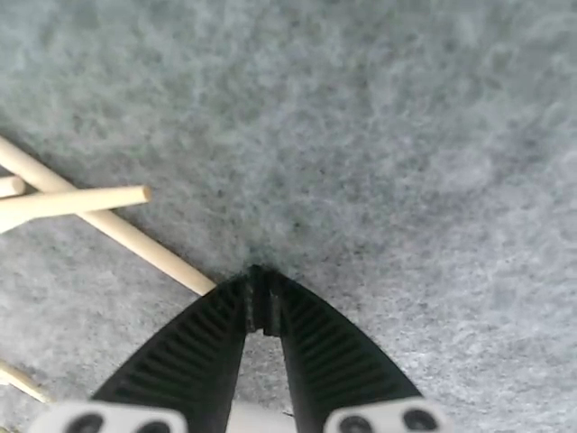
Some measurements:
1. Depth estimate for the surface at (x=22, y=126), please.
~96mm
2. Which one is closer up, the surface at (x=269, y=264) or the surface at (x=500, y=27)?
the surface at (x=500, y=27)
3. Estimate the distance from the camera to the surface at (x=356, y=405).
~79mm
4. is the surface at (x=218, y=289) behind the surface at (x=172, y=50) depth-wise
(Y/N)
Y
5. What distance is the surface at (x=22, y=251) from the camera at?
~123mm
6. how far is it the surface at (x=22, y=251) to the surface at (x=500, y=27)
~136mm
